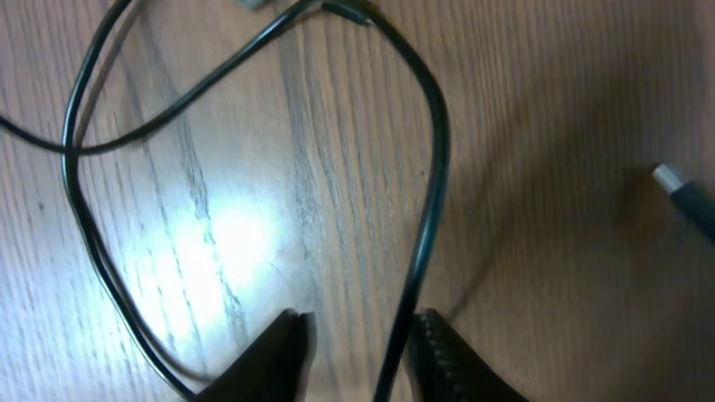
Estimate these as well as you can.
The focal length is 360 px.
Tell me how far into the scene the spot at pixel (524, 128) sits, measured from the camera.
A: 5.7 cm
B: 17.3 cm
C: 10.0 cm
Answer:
B
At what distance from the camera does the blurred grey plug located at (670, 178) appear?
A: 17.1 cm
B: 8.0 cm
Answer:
A
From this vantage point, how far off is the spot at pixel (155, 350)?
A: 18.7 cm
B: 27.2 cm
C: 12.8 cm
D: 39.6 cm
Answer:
A
